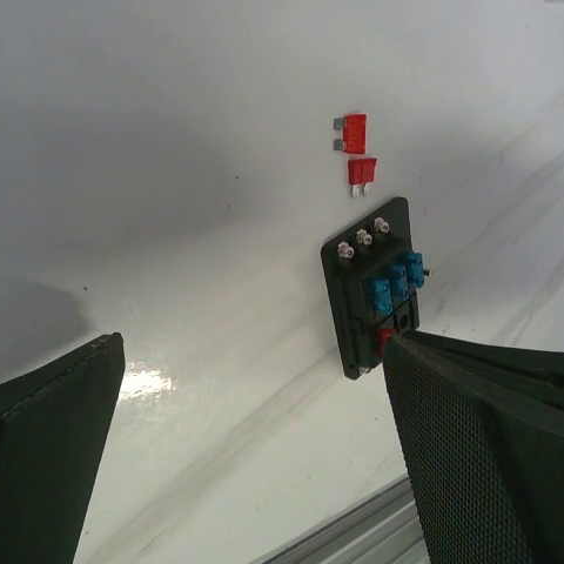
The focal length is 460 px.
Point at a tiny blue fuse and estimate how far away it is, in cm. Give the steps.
Location: (415, 270)
Edges: (413, 252), (417, 287)
Span in the image = √((417 - 413)² + (287 - 252)²) = 35 px
Actual span ≈ 1.9 cm
Distance from the camera = focal length × actual span / span in the image = 460 × 1.9 / 35 = 25.0 cm
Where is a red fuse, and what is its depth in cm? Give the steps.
Location: (361, 169)
Edges: (362, 158), (362, 194)
Span in the image = 194 - 158 = 36 px
Actual span ≈ 1.9 cm
Distance from the camera = focal length × actual span / span in the image = 460 × 1.9 / 36 = 24.3 cm
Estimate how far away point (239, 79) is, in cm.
17.6
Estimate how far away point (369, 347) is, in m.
0.249
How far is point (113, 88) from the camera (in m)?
0.146
